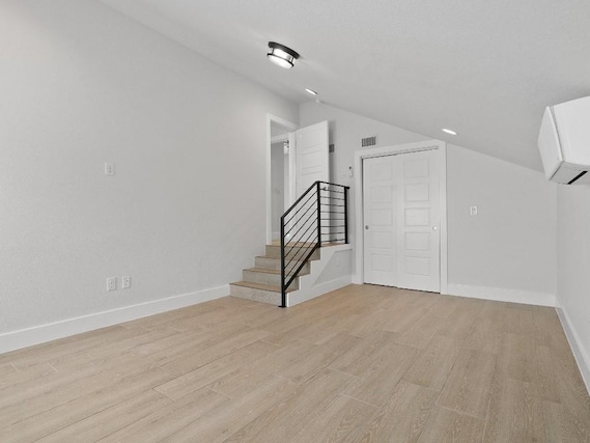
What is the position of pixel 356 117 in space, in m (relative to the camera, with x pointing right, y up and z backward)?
(1.04, 1.74, -5.03)

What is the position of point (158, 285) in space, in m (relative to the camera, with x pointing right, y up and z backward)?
(-1.59, -0.75, -3.53)

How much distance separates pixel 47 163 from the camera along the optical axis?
2.75m

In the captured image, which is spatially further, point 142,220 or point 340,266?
point 340,266

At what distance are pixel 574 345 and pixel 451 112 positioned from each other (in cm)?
208

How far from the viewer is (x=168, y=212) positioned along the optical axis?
3.65m

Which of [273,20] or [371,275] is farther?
[371,275]

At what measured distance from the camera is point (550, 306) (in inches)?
139

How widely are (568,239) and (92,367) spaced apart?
4081mm

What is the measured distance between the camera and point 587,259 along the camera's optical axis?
193cm

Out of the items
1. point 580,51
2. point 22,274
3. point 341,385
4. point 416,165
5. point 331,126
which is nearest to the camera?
point 580,51

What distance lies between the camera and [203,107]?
4.04 metres

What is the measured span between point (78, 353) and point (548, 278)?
493 cm

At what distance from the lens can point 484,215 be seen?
3.93 metres

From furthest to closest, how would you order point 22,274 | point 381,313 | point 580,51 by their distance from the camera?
point 381,313
point 22,274
point 580,51

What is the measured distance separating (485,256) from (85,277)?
4.67 m

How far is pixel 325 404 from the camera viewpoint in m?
1.72

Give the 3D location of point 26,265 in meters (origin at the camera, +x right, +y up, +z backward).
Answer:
(-2.32, -0.38, -2.63)

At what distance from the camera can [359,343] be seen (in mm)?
2563

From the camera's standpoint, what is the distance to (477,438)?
1434 millimetres

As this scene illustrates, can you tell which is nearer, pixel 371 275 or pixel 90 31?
pixel 90 31

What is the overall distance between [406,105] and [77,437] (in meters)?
3.36

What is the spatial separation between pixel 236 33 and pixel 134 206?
82.1 inches
